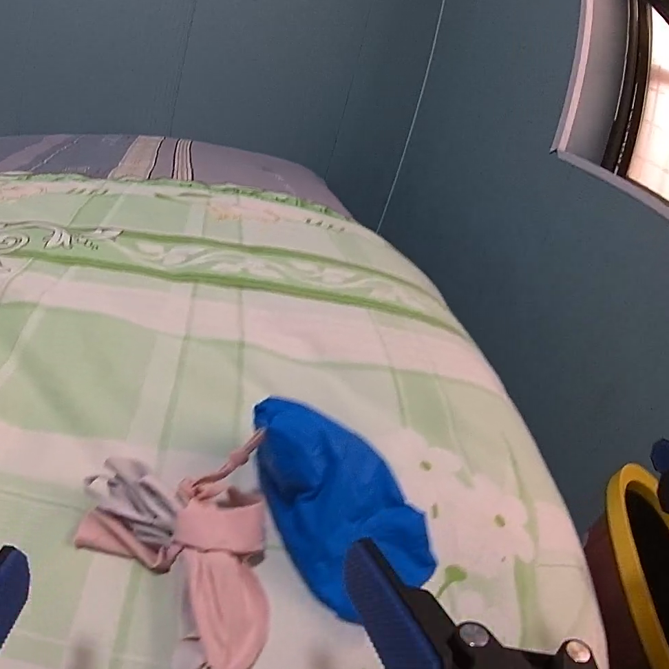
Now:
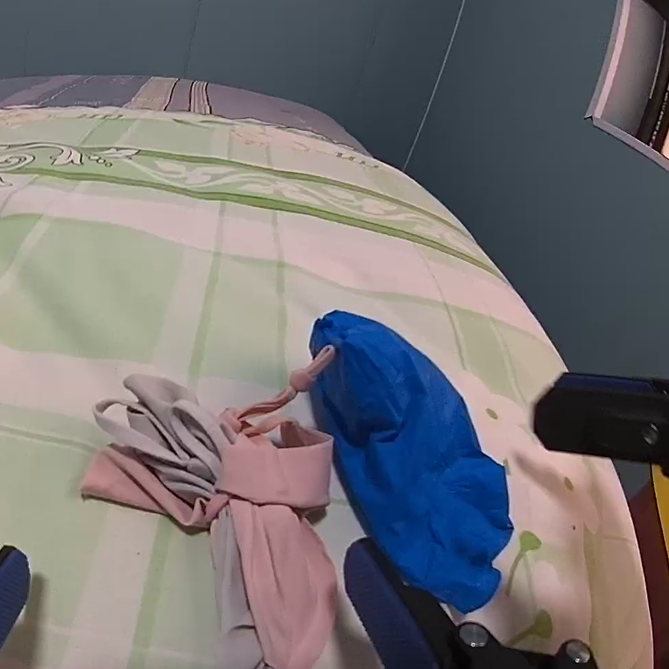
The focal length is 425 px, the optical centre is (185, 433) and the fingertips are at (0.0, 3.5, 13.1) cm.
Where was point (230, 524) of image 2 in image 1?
[183, 565]
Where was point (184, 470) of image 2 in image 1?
[150, 526]
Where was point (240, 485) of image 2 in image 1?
[190, 537]
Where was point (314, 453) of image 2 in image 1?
[249, 512]
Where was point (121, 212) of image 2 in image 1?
[105, 300]
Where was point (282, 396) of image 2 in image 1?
[225, 468]
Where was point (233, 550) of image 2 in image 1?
[184, 585]
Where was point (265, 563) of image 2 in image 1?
[208, 594]
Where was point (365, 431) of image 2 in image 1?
[292, 492]
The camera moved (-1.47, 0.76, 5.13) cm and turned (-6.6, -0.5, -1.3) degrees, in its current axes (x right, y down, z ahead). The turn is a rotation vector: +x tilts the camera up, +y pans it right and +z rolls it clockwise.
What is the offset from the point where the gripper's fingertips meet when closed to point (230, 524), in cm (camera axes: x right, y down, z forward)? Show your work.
Same point in image 1: (183, 565)
Lens distortion: small
Corrected for the turn = (183, 565) rotated by (6.6, 0.5, 1.3) degrees = (184, 513)
Disparity in x = 184 - 230 = -46 px
Pixels from centre = 184 - 185 = -1 px
Depth = (focal length * move right - pixels from centre * move ahead) / disparity = (425 * (-1.47) - (-1) * 5.13) / (-46) = (-624.75 - (-5.13)) / (-46) = -619.62 / (-46) = 13.5 cm
Right of the camera = (x - centre x) * depth / focal length = (230 - 185) * 13.5 / 425 = 1.4 cm
Down from the camera = (y - centre y) * depth / focal length = (524 - 433) * 13.5 / 425 = 2.9 cm
From the fingertips = (right, down, depth) - fingertips = (1.4, 2.9, 13.5) - (0.0, 3.5, 13.1) = (1.4, -0.6, 0.4) cm
Between the fingers? maybe
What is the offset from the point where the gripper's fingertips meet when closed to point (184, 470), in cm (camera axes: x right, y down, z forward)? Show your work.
Same point in image 1: (150, 526)
Lens distortion: small
Corrected for the turn = (150, 526) rotated by (6.6, 0.5, 1.3) degrees = (153, 475)
Disparity in x = 153 - 184 = -31 px
Pixels from centre = 153 - 185 = -32 px
Depth = (focal length * move right - pixels from centre * move ahead) / disparity = (425 * (-1.47) - (-32) * 5.13) / (-31) = (-624.75 - (-164.16)) / (-31) = -460.59 / (-31) = 14.9 cm
Right of the camera = (x - centre x) * depth / focal length = (184 - 185) * 14.9 / 425 = 0.0 cm
Down from the camera = (y - centre y) * depth / focal length = (470 - 433) * 14.9 / 425 = 1.3 cm
From the fingertips = (right, down, depth) - fingertips = (0.0, 1.3, 14.9) - (0.0, 3.5, 13.1) = (0.0, -2.2, 1.8) cm
Between the fingers? no
